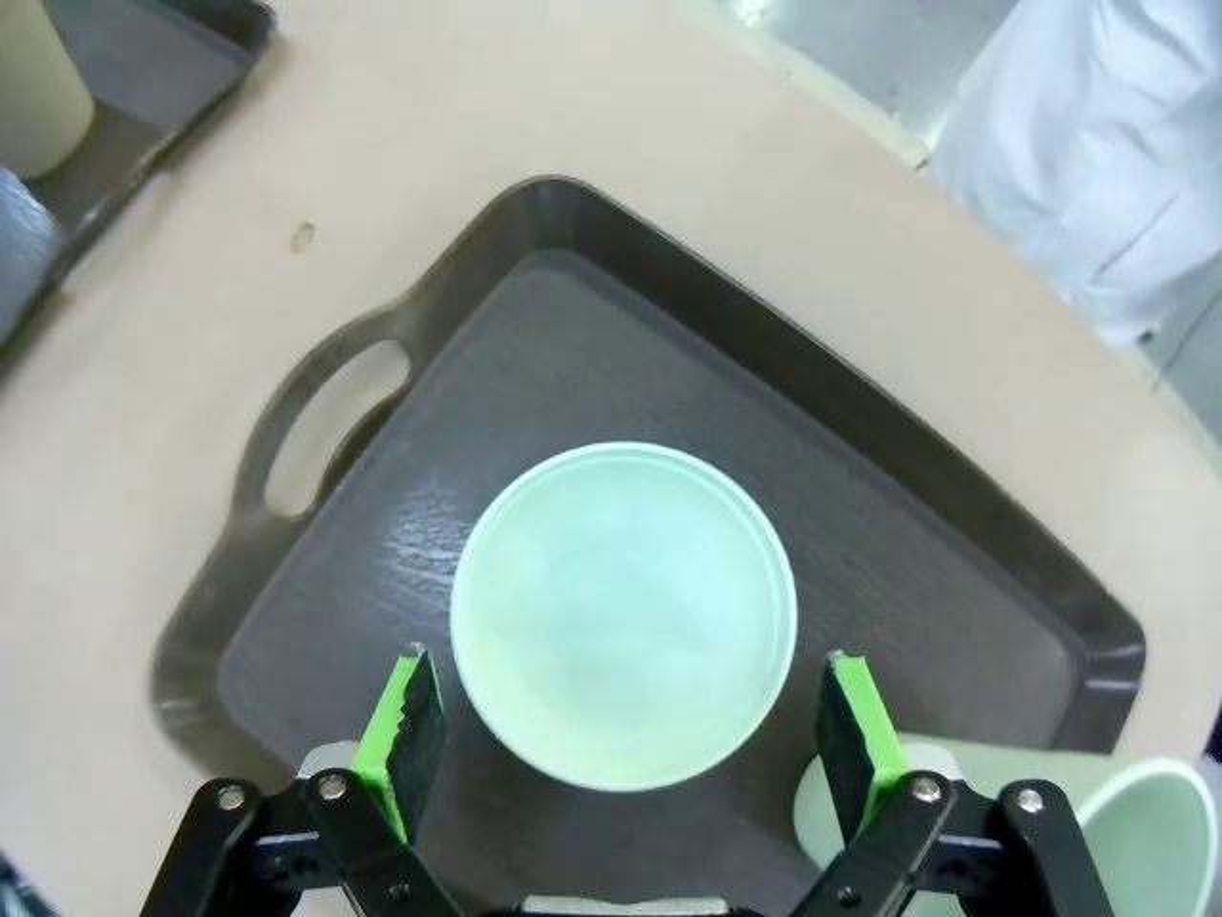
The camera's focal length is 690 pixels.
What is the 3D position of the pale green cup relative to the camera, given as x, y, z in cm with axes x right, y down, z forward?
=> (15.9, 11.5, 15.3)
